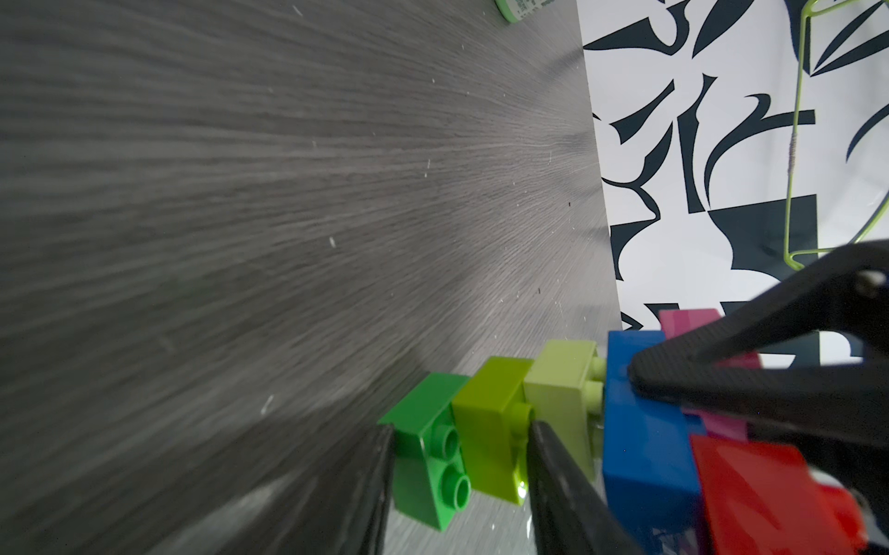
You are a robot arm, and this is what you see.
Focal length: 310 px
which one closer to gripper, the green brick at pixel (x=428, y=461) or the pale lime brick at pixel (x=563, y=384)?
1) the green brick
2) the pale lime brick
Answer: 1
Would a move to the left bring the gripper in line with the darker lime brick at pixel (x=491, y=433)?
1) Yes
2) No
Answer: 2
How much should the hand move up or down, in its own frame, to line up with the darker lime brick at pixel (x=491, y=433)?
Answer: up 1.4cm
